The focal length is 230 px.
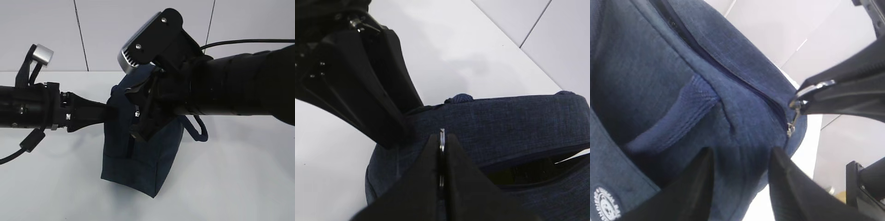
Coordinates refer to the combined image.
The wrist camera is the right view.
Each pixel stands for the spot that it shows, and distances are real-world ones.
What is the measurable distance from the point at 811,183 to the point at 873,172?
20.33 inches

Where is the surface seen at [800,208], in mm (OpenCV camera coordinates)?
(18, 31, 66)

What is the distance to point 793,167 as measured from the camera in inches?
3.65

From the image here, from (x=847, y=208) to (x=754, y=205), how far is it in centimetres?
28.9

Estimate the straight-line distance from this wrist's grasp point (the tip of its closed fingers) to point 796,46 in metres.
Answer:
0.847

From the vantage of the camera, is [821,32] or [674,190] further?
[821,32]

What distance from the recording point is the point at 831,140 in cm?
122.0

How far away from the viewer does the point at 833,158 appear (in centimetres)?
129.8

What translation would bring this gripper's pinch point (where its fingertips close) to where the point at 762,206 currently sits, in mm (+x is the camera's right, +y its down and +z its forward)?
(33, 117, 217)

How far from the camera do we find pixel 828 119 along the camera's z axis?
1.148 m

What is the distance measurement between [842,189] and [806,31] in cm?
108.4

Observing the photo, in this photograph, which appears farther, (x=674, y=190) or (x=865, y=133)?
(x=865, y=133)

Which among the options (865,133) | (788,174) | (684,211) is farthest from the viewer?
(865,133)

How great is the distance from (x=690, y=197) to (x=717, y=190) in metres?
0.045

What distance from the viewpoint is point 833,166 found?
1.338m

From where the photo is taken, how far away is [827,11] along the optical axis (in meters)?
0.797

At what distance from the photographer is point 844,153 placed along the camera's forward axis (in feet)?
4.119

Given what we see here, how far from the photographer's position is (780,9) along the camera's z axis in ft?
2.696

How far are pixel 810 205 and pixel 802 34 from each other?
87.4cm

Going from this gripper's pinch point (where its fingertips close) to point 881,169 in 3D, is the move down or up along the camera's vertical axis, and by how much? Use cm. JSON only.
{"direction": "down", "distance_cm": 11.0}

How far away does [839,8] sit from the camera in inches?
30.94

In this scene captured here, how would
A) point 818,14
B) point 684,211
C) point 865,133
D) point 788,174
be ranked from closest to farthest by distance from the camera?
point 684,211 < point 788,174 < point 818,14 < point 865,133

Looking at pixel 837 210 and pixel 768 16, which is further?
pixel 768 16

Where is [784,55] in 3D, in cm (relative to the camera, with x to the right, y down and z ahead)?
(19.0, -19.2, 92.5)

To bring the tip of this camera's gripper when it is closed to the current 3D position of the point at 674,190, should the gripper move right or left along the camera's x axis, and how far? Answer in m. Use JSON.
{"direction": "left", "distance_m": 0.024}

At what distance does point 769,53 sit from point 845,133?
60.6cm

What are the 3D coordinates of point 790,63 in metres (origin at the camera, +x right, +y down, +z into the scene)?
(0.219, -0.162, 0.938)
